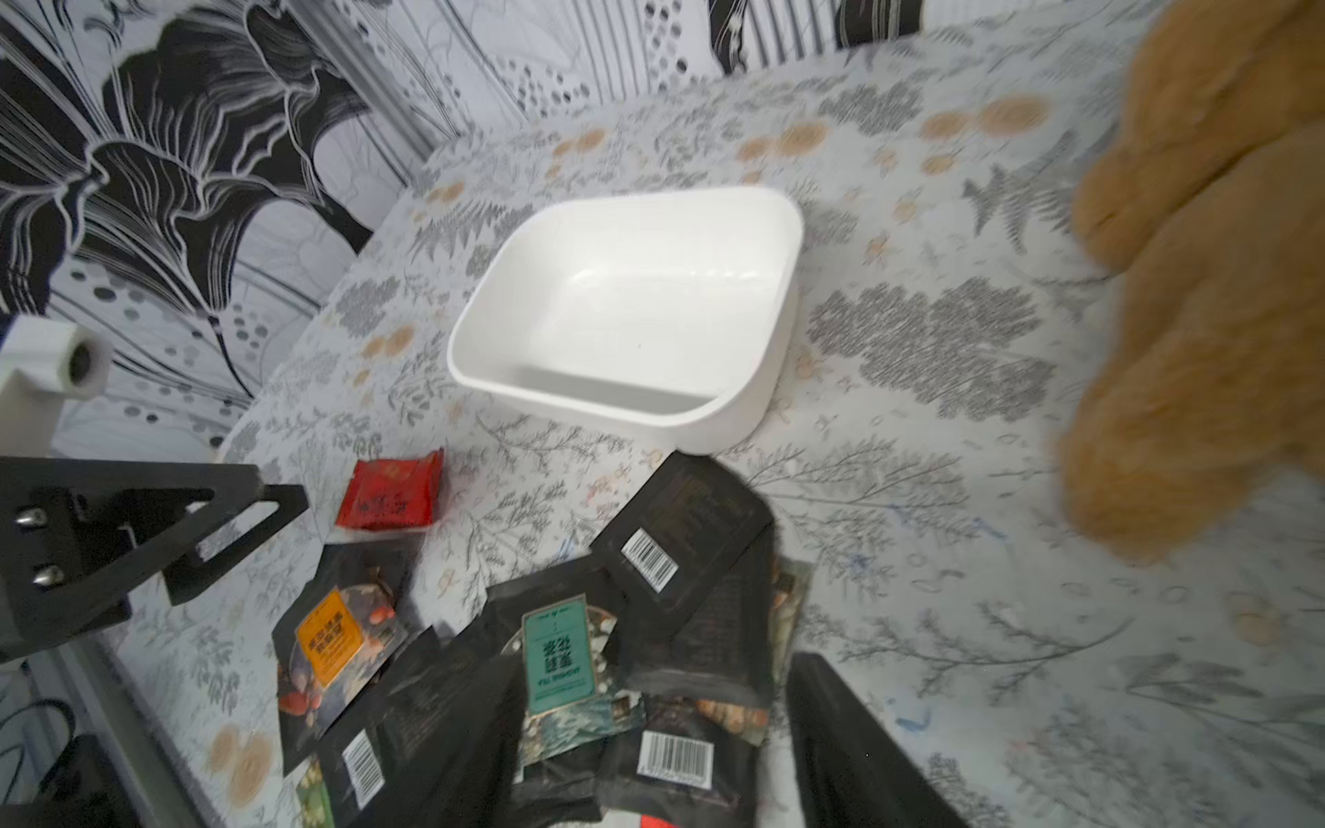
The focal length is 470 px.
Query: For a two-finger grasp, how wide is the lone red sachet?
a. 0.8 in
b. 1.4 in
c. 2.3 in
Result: c
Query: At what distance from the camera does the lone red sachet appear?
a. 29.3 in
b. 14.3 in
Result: b
